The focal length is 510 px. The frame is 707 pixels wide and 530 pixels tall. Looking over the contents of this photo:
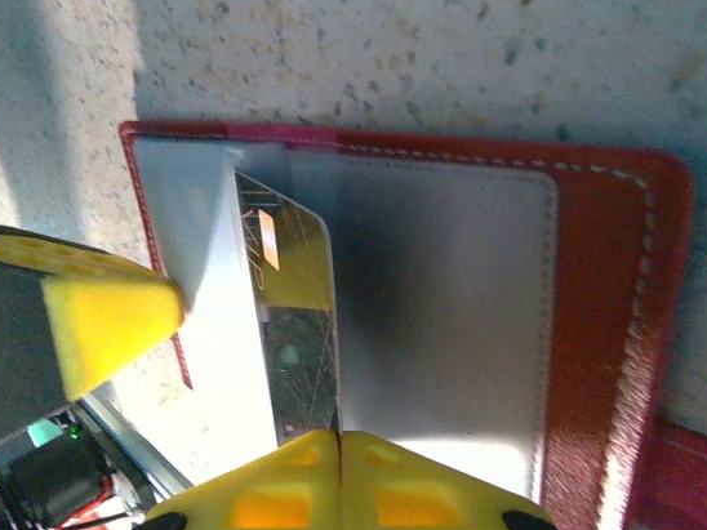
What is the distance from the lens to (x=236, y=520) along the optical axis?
0.067 metres

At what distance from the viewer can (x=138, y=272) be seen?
0.156 m

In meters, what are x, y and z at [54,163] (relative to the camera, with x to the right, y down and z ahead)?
(-0.146, -0.050, 0.240)

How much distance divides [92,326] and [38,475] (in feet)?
1.112

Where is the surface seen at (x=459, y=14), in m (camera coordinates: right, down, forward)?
(0.016, -0.037, 0.075)

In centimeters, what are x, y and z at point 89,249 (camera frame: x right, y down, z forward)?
(-9.1, -0.5, 17.0)

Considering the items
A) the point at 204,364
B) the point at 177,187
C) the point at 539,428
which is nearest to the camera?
the point at 539,428

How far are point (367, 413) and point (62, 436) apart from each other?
397 mm

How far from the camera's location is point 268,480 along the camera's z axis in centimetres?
7.1

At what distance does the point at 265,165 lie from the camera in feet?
0.384

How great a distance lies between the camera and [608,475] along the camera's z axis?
0.274 ft

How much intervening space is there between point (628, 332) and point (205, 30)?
109mm

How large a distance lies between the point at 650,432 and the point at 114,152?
0.605 feet

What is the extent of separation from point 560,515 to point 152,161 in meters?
0.142

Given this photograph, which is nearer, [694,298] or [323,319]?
[694,298]

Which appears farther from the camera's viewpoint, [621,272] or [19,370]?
[19,370]

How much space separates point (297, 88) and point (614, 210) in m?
0.066

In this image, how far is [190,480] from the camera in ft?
0.916

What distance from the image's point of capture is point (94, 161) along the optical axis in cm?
20.2

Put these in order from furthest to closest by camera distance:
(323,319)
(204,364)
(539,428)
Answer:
(204,364) → (323,319) → (539,428)

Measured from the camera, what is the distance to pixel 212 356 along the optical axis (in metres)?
0.178

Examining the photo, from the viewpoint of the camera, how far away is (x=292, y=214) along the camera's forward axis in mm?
113

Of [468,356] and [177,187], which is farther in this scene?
[177,187]
